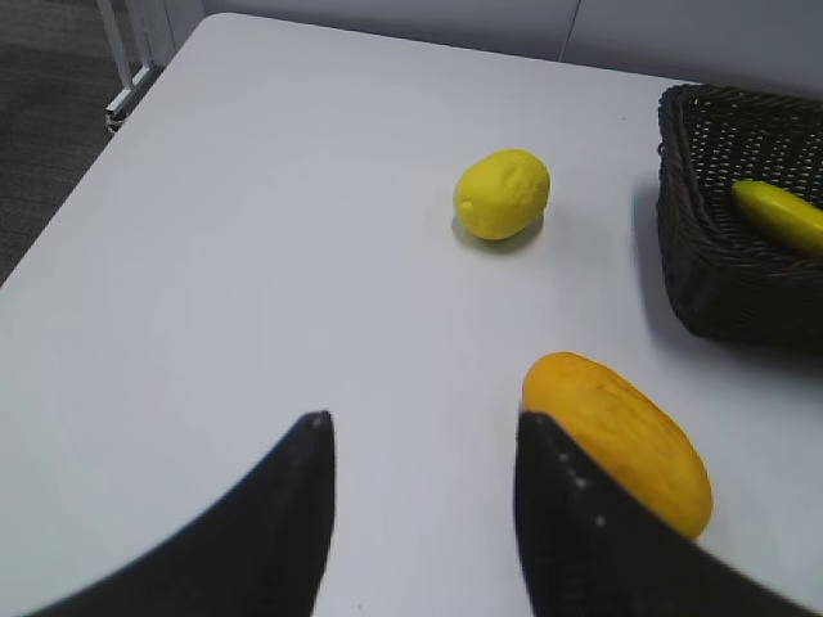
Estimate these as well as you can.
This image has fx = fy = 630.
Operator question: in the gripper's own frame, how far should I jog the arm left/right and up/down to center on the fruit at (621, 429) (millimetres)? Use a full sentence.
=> The alignment correction needed for the fruit at (621, 429) in the gripper's frame is 106 mm to the right and 115 mm down.
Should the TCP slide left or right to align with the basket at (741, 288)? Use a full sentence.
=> Measured against the claw, the basket at (741, 288) lies right.
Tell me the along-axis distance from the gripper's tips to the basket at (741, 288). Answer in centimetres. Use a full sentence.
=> Measured along the approach axis, the fingertips are short of the basket at (741, 288) by 25.3 cm.
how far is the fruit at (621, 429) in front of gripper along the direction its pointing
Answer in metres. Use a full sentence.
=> The forward offset of the fruit at (621, 429) from the gripper's fingertips along the gripper's axis is 0.188 m.
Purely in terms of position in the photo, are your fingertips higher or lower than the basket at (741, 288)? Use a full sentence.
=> The fingertips are lower in the photo.
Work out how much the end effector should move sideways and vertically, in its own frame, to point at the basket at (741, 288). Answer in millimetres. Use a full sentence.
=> In the end effector's frame, pointing the fingers straight at the basket at (741, 288) calls for a shift of 190 mm to the right and 59 mm down.
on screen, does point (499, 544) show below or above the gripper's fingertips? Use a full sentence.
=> In the shot, point (499, 544) is below the gripper's fingertips.
